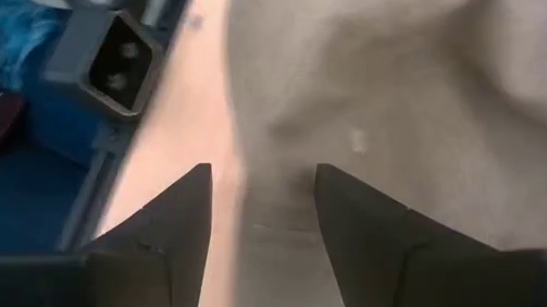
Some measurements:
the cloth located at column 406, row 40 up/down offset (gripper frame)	4.0 cm up
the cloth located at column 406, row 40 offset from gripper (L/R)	4.2 cm to the right
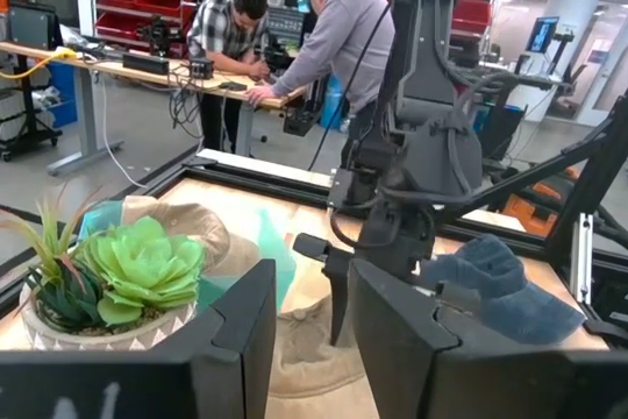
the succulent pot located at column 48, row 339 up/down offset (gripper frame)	11.1 cm down
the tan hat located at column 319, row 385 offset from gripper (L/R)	2.4 cm to the right
